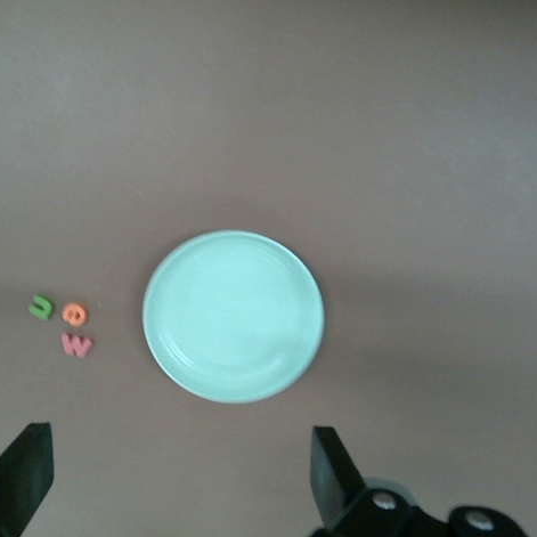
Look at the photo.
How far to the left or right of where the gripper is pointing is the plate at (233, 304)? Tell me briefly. Just about 35mm to the right.
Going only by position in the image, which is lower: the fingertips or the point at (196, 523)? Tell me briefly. The point at (196, 523) is lower in the image.
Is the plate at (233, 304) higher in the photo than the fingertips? Yes.
